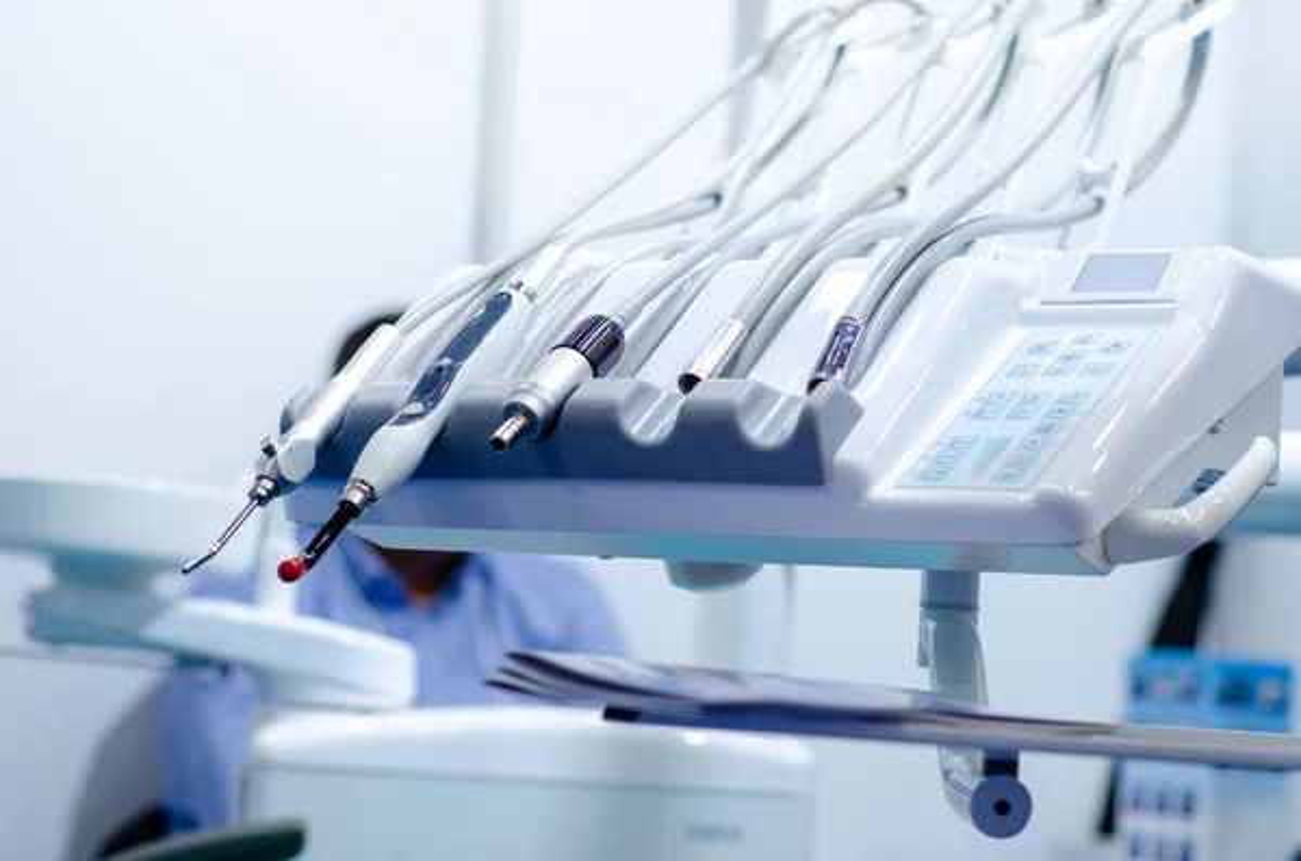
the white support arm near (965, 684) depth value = 63.6 in
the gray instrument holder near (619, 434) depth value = 55.4 in
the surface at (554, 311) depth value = 63.5 in
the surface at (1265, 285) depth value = 57.3 in
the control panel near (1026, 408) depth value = 55.1 in
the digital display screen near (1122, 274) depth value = 58.3 in
